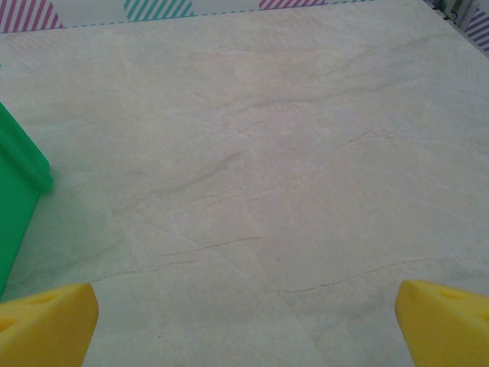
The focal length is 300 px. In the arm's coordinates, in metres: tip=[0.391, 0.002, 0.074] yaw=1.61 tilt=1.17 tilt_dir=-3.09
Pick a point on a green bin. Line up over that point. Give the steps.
Green bin: at (19, 192)
Going straight down, the gripper lands at: (251, 345)
Offset right in the image ≈ -0.137 m
Offset up in the image ≈ 0.079 m
Image right, in the arm's axes = (cos(yaw), sin(yaw)) = (cos(1.61), sin(1.61)) = (-0.039, 0.999)
Image up, in the arm's axes = (-sin(yaw), cos(yaw)) = (-0.999, -0.039)
Move = offset right · image right + offset up · image up = -0.137 · (-0.039, 0.999) + 0.079 · (-0.999, -0.039) = (-0.074, -0.140) m
Goal = tip + move = (0.391, 0.002) + (-0.074, -0.140) = (0.317, -0.138) m
Distance to move = √((-0.074)² + (-0.140)²) = 0.158 m
Lined up before the move (within 0.02 m)? 0.158 ≥ 0.02, so no
